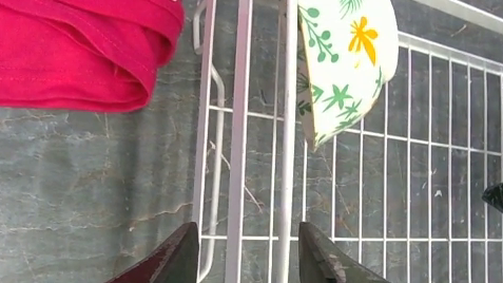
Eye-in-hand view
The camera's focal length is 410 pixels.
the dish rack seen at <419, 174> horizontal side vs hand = Right.
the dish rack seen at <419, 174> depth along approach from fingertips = 18.4 centimetres.
